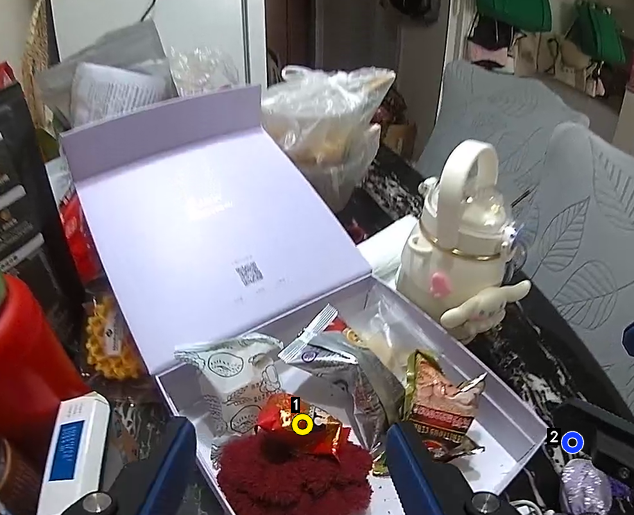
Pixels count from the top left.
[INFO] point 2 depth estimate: 11.3 centimeters
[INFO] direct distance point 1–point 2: 16.2 centimeters
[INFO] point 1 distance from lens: 22.9 centimeters
